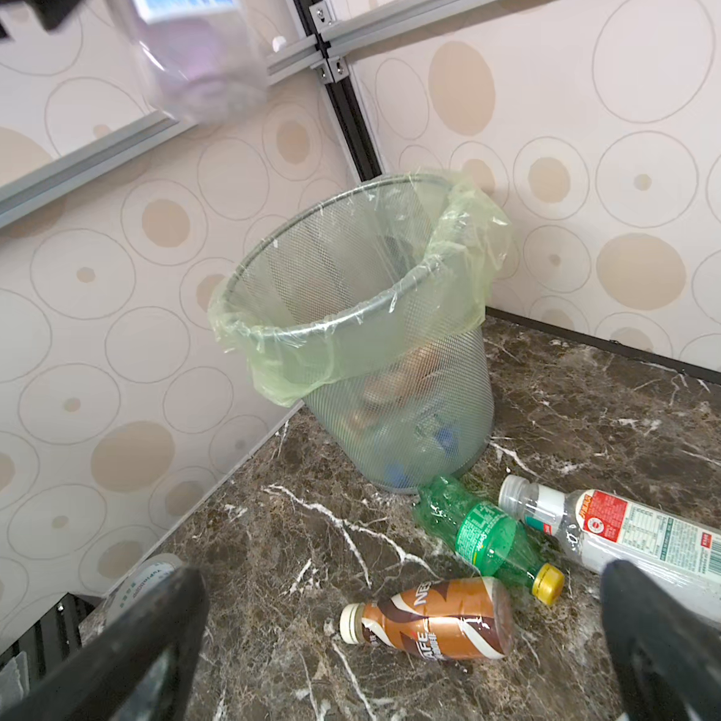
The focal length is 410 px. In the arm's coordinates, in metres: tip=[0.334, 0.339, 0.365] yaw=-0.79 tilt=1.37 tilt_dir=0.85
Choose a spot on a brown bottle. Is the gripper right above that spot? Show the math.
Brown bottle: at (432, 616)
Going straight down, the gripper lands: below the picture
Error right in the picture ≈ -0.068 m
Error up in the picture ≈ 0.104 m
Picture right, in the arm's axes = (cos(yaw), sin(yaw)) = (cos(-0.79), sin(-0.79)) = (0.704, -0.710)
Picture up, in the arm's axes = (-sin(yaw), cos(yaw)) = (0.710, 0.704)
Move = error right * picture right + error up * picture up = -0.068 * (0.704, -0.710) + 0.104 * (0.710, 0.704) = (0.026, 0.121) m
Goal = tip + move = (0.334, 0.339) + (0.026, 0.121) = (0.360, 0.460) m
Distance to move = sqrt(0.026^2 + 0.121^2) = 0.124 m
Lined up (within 0.02 m)? 0.124 >= 0.02, so no
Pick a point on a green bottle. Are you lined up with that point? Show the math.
Green bottle: at (482, 534)
Going straight down, the gripper lands: below the picture
Error right in the picture ≈ -0.014 m
Error up in the picture ≈ 0.163 m
Picture right, in the arm's axes = (cos(yaw), sin(yaw)) = (cos(-0.79), sin(-0.79)) = (0.704, -0.710)
Picture up, in the arm's axes = (-sin(yaw), cos(yaw)) = (0.710, 0.704)
Move = error right * picture right + error up * picture up = -0.014 * (0.704, -0.710) + 0.163 * (0.710, 0.704) = (0.106, 0.125) m
Goal = tip + move = (0.334, 0.339) + (0.106, 0.125) = (0.440, 0.464) m
Distance to move = sqrt(0.106^2 + 0.125^2) = 0.164 m
Lined up (within 0.02 m)? 0.164 >= 0.02, so no
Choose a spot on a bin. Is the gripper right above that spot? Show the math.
Bin: at (324, 342)
Going straight down, the gripper lands: below the picture
Error right in the picture ≈ -0.090 m
Error up in the picture ≈ 0.215 m
Picture right, in the arm's axes = (cos(yaw), sin(yaw)) = (cos(-0.79), sin(-0.79)) = (0.704, -0.710)
Picture up, in the arm's axes = (-sin(yaw), cos(yaw)) = (0.710, 0.704)
Move = error right * picture right + error up * picture up = -0.090 * (0.704, -0.710) + 0.215 * (0.710, 0.704) = (0.089, 0.215) m
Goal = tip + move = (0.334, 0.339) + (0.089, 0.215) = (0.423, 0.554) m
Distance to move = sqrt(0.089^2 + 0.215^2) = 0.233 m
Lined up (within 0.02 m)? 0.233 >= 0.02, so no
